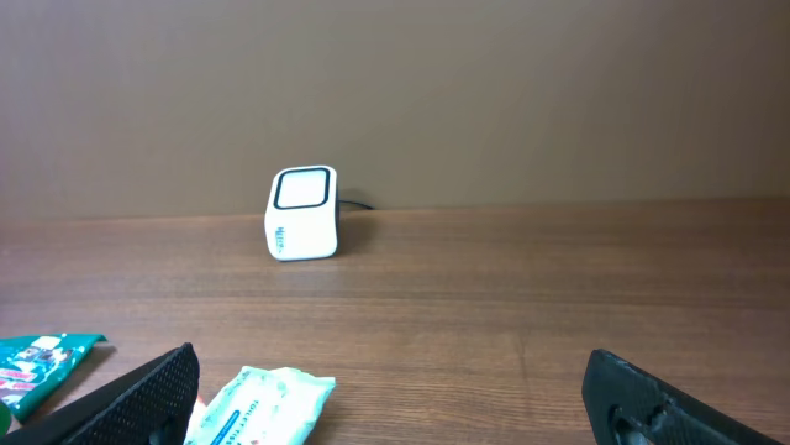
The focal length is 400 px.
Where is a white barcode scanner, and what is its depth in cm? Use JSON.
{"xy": [303, 210], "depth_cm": 50.8}
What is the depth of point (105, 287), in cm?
49.8
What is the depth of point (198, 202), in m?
0.673
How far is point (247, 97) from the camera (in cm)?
58.6
